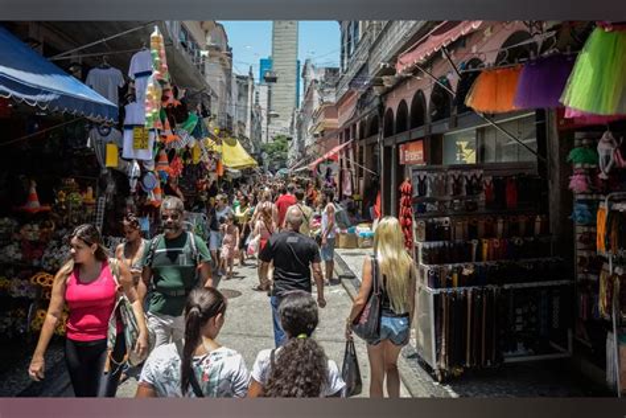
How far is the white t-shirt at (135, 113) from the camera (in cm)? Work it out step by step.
Endpoints: (134, 101), (134, 125)
True size ~ 30.9 cm
Apparent size = 125 - 101 = 24 px
Focal length ~ 510 px
Distance from the camera = focal length * true size / apparent size = 510 * 30.9 / 24 = 656.6 cm
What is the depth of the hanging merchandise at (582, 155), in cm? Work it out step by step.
Endpoints: (567, 156), (598, 157)
True size ~ 30.3 cm
Apparent size = sqrt((598 - 567)**2 + (157 - 156)**2) = 31 px
Distance from the camera = focal length * true size / apparent size = 510 * 30.3 / 31 = 498.5 cm
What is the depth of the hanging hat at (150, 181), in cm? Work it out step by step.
Endpoints: (149, 171), (149, 191)
True size ~ 31.0 cm
Apparent size = 191 - 171 = 20 px
Distance from the camera = focal length * true size / apparent size = 510 * 31.0 / 20 = 790.5 cm
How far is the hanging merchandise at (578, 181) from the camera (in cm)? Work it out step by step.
Endpoints: (578, 170), (578, 193)
True size ~ 23.5 cm
Apparent size = 193 - 170 = 23 px
Distance from the camera = focal length * true size / apparent size = 510 * 23.5 / 23 = 521.1 cm
